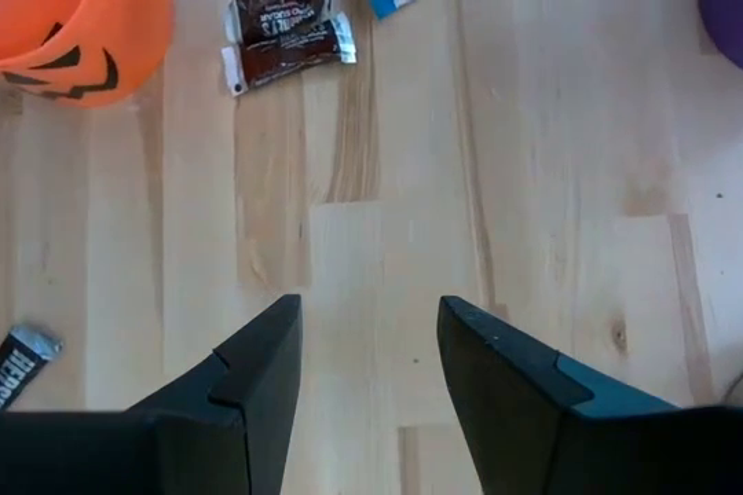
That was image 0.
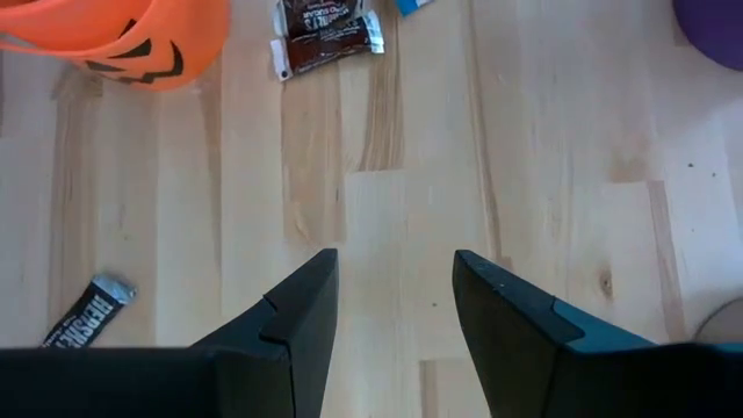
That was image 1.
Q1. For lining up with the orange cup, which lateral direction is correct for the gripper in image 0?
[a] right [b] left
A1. [b]

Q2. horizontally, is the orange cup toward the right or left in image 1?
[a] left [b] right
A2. [a]

